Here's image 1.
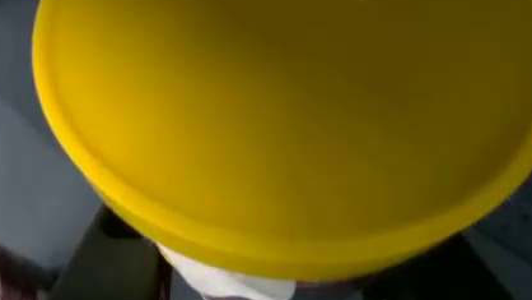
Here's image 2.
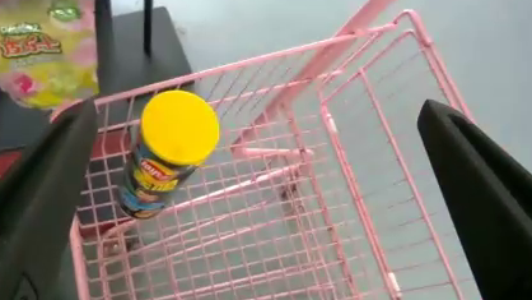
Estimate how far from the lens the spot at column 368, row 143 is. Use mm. 1373 mm
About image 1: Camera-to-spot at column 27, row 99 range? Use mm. 326 mm
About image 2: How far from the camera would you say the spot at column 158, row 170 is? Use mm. 359 mm
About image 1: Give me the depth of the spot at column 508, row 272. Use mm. 285 mm
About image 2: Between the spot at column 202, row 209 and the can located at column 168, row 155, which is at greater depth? the spot at column 202, row 209
